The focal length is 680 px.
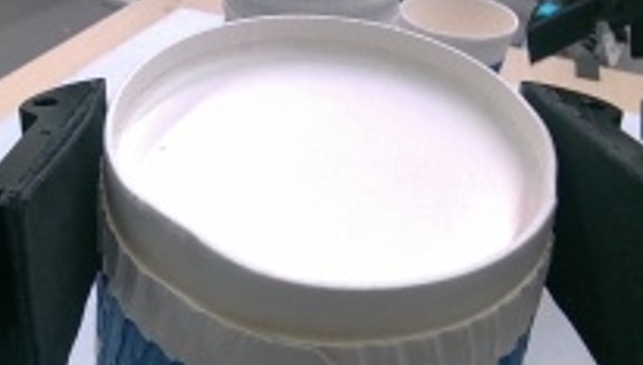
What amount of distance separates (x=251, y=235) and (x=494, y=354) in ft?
0.102

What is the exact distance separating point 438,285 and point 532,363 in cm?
30.2

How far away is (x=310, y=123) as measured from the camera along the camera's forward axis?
0.330 ft

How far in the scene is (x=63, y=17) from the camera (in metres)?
2.036

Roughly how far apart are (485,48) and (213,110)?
1.216 ft

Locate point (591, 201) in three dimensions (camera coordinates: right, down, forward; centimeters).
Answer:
(3.5, 0.2, 9.2)

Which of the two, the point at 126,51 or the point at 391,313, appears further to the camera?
the point at 126,51

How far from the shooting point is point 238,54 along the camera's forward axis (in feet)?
0.388

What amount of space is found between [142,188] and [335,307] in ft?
0.094

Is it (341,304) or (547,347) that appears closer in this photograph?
(341,304)

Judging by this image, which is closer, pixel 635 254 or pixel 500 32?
pixel 635 254

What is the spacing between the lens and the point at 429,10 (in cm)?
47.4

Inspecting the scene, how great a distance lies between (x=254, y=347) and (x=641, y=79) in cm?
65.1

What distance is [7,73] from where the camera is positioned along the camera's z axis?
5.682 feet

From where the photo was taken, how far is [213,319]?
2.92 inches

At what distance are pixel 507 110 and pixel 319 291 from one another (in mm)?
47

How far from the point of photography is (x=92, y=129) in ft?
0.297

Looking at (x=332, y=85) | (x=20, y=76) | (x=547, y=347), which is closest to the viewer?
(x=332, y=85)

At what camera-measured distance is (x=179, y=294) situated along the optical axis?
0.249ft

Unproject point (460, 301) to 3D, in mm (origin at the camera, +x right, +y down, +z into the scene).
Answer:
(15, 13, 76)

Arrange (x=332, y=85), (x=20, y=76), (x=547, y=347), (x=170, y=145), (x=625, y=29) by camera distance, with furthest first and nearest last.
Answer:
(x=20, y=76), (x=625, y=29), (x=547, y=347), (x=332, y=85), (x=170, y=145)

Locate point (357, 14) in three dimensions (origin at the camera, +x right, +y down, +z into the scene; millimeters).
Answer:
(14, -67, 267)

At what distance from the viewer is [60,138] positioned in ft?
0.271
